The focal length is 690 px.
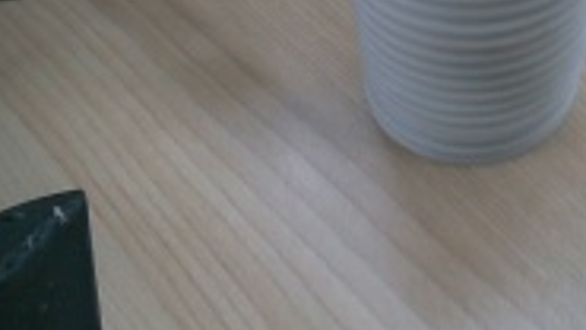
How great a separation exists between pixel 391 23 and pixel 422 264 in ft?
0.234

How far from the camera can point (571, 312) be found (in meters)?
0.187

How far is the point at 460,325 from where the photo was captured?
19.1 centimetres

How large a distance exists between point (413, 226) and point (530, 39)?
0.220 ft

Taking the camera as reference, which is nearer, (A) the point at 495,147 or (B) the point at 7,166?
(A) the point at 495,147

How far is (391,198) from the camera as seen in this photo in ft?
0.718

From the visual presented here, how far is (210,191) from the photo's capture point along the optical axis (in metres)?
0.234

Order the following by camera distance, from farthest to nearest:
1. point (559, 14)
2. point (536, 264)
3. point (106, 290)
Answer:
point (106, 290), point (536, 264), point (559, 14)

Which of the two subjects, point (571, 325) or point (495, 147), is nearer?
point (571, 325)

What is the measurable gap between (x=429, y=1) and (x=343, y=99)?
8.1cm

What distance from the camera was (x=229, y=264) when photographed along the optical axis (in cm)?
21.7

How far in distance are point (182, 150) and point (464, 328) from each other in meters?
0.115

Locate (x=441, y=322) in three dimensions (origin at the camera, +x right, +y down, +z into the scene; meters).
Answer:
(0.043, 0.045, 0.193)

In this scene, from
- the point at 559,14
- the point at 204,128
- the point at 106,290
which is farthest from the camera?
the point at 204,128

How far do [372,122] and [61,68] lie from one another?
0.427 feet

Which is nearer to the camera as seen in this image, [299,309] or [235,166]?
[299,309]

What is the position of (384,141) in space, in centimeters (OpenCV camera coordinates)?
(3.1, -0.8, 23.2)

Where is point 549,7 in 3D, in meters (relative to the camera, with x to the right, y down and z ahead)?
(0.065, -0.039, 0.170)

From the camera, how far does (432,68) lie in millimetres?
187

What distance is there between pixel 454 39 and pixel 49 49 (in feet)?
0.601

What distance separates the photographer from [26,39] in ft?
0.974

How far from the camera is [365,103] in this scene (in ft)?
0.796

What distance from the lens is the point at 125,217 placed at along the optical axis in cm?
23.5
